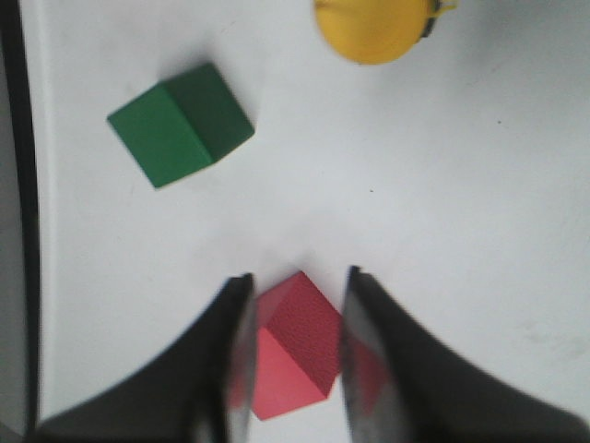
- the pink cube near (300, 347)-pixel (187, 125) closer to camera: Pixel (187, 125)
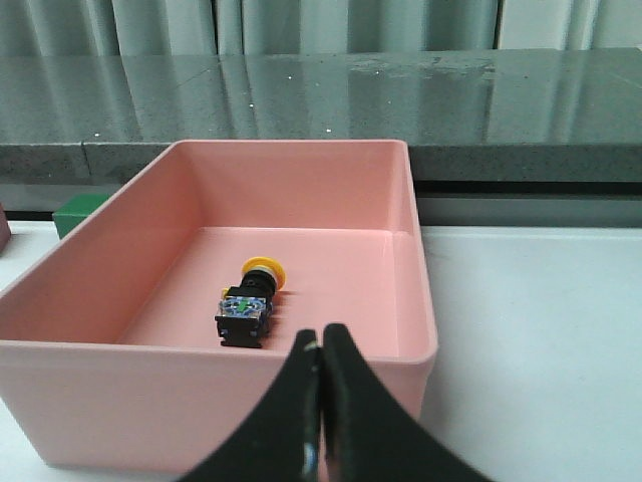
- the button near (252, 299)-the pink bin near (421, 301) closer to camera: The pink bin
